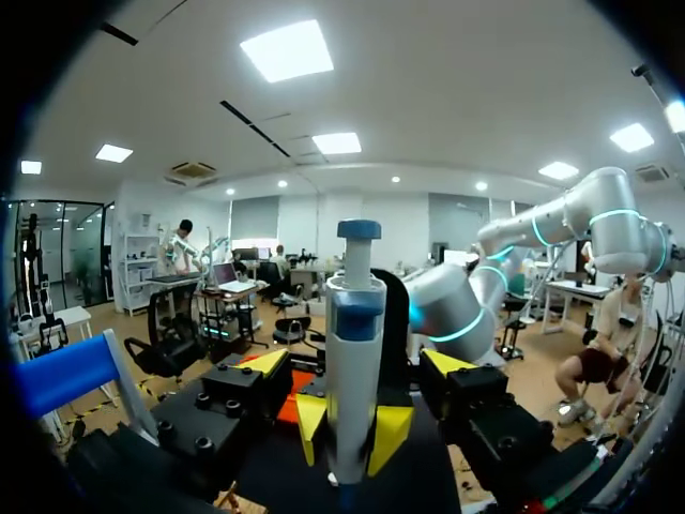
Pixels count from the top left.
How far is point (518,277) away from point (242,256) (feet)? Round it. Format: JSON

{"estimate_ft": 19}

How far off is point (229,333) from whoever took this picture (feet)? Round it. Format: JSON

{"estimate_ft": 8}

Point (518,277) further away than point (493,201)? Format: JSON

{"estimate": false}

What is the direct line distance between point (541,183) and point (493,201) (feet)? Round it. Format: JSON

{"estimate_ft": 6}

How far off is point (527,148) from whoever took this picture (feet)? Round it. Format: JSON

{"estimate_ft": 7}

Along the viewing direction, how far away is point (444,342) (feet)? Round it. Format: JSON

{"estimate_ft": 1}

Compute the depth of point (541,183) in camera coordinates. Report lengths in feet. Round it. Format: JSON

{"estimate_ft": 10}

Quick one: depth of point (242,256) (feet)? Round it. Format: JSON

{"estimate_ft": 18}

